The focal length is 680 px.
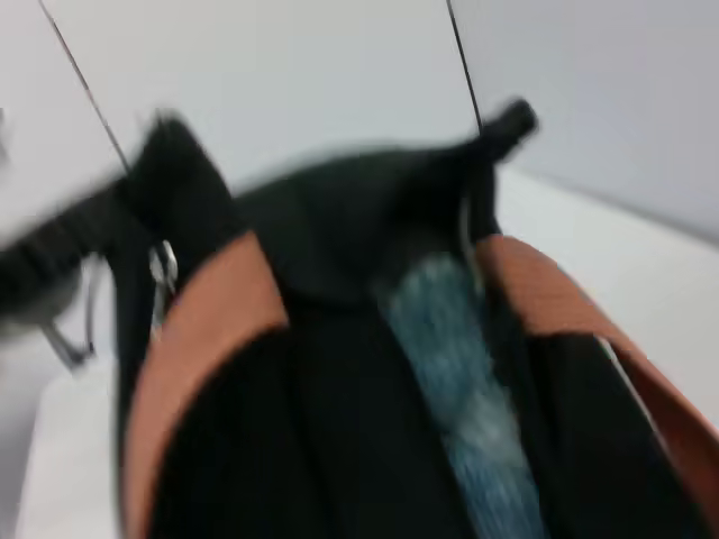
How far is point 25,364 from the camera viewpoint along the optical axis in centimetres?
76.8

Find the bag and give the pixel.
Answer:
(337,427)

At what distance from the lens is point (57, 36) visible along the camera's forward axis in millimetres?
662

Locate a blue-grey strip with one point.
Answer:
(455,348)

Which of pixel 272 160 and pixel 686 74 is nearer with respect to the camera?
pixel 686 74

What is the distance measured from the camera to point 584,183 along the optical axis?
73.4cm

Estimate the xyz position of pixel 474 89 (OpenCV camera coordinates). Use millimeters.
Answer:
(132, -224, 840)

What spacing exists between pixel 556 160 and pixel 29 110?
1.808 ft

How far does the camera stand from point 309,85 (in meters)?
0.763

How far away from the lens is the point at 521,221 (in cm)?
74.8

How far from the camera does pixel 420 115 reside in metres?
0.822

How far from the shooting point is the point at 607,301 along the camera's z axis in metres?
0.579

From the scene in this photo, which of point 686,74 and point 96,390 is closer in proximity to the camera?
point 686,74

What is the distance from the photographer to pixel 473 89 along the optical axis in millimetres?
837

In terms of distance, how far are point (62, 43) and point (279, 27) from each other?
0.703ft

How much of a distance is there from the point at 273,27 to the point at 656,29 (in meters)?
0.380

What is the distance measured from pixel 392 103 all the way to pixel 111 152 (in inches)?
12.54

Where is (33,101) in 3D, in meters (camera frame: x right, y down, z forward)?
(-0.329, -0.167, 0.677)
